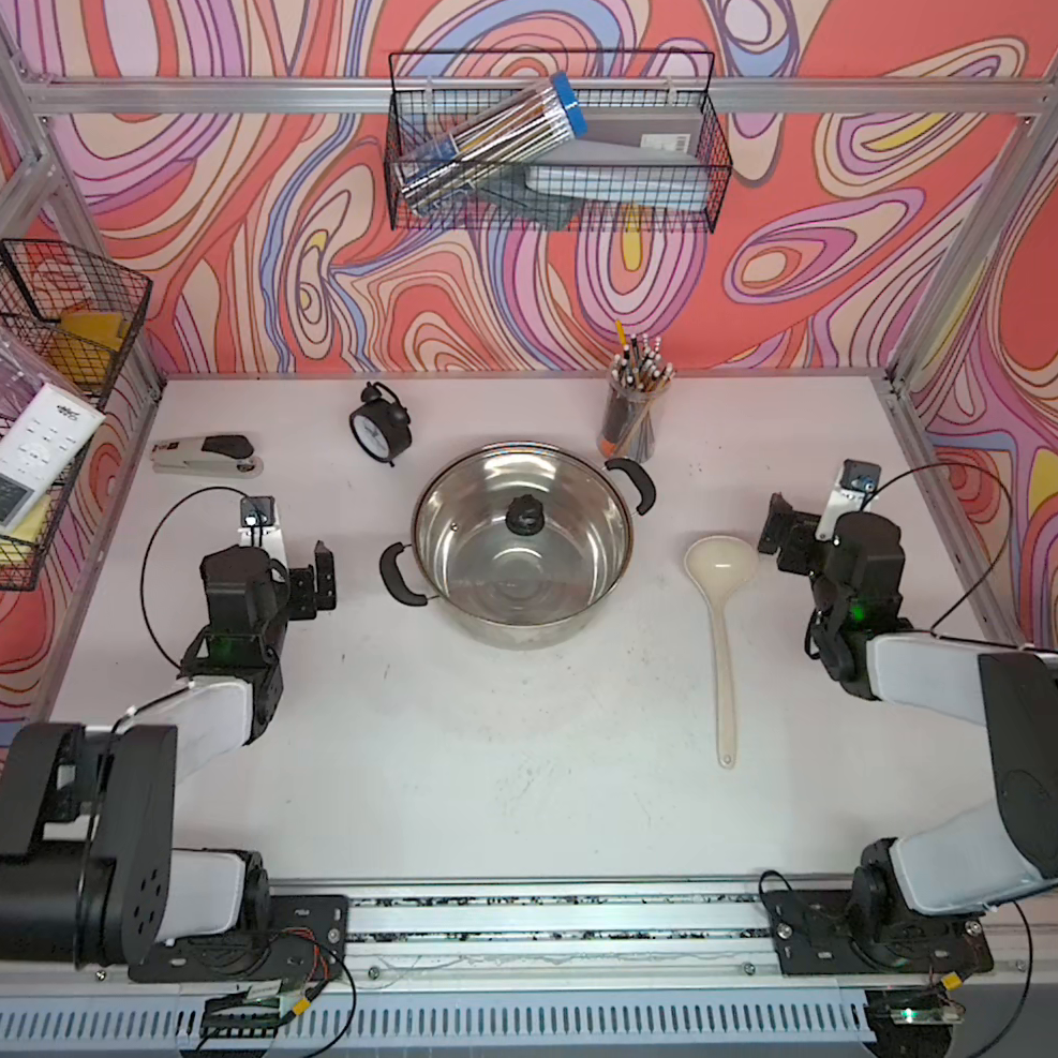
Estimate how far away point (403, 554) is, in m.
0.894
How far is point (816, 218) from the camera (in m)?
1.062
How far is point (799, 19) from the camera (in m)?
0.880
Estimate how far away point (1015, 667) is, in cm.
49.4
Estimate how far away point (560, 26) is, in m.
0.883
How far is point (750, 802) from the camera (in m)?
0.844
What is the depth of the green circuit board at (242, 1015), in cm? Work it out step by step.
Actual size ~ 7.5 cm
Edge pixels: (202, 1015), (281, 1015)
Size in pixels = 281 - 202 = 79 px
Focal length ~ 790 px
Distance = focal length * actual size / size in pixels = 790 * 7.5 / 79 = 75.0 cm
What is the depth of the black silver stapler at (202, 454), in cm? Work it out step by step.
Actual size ~ 15.2 cm
Edge pixels: (149, 454), (255, 454)
Size in pixels = 255 - 149 = 106 px
Distance = focal length * actual size / size in pixels = 790 * 15.2 / 106 = 113.3 cm
